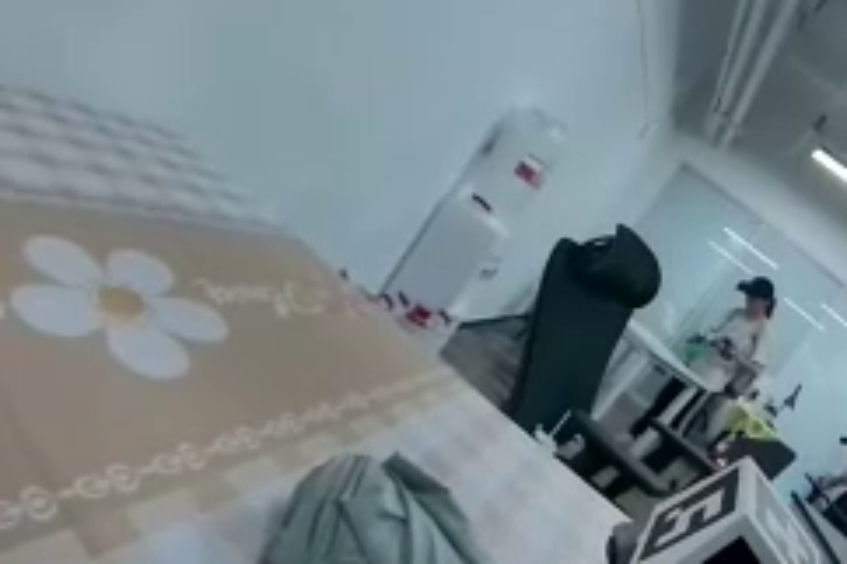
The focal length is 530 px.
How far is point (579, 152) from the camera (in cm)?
290.3
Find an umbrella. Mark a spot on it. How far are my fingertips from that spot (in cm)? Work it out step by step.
Where the fingertips would meet: pixel (473, 560), depth: about 11.0 cm
Umbrella: pixel (362, 520), depth: about 26.0 cm
Forward = object depth - fingertip depth = 26.0 - 11.0 = 15.0 cm
Right of the fingertips: about -4.6 cm
Down from the fingertips: about 5.1 cm
Distance = sqrt(forward^2 + right^2 + down^2) = sqrt(15.0^2 + (-4.6)^2 + 5.1^2) = 16.5 cm
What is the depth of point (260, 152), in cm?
115.1
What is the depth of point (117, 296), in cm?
38.9
